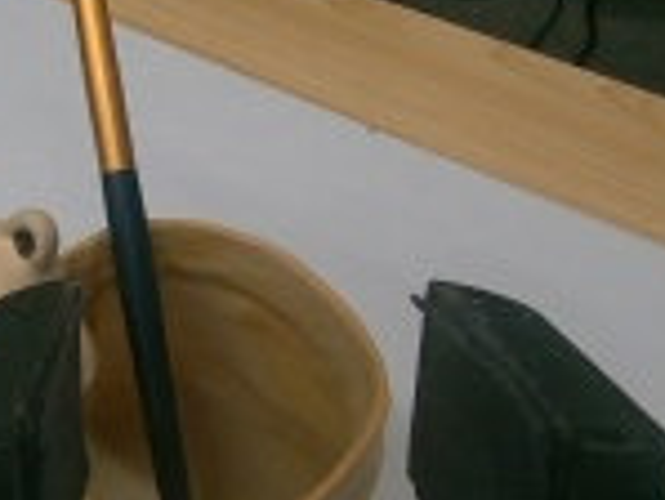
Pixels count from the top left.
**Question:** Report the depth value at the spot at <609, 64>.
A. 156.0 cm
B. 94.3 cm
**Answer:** A.

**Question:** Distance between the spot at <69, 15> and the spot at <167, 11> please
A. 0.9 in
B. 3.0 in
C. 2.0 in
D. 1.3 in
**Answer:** C.

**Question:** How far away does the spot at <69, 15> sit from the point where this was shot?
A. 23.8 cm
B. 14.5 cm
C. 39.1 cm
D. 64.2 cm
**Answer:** C.

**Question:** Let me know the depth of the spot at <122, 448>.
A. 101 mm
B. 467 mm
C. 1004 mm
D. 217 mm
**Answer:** D.

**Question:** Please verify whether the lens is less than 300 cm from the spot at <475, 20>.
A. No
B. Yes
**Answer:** B.

